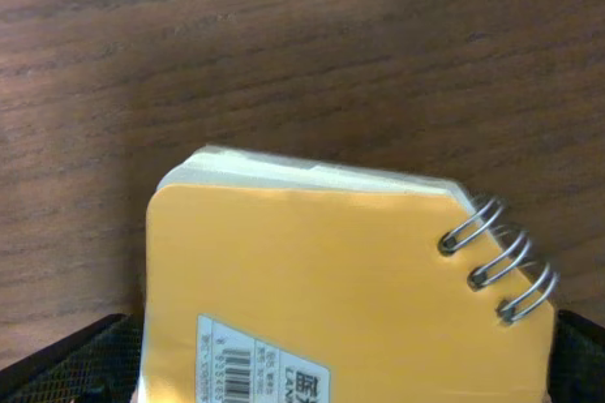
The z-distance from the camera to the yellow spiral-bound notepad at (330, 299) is 0.077 m.
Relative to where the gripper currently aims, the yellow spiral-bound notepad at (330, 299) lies 0.001 m to the left and 0.021 m up.
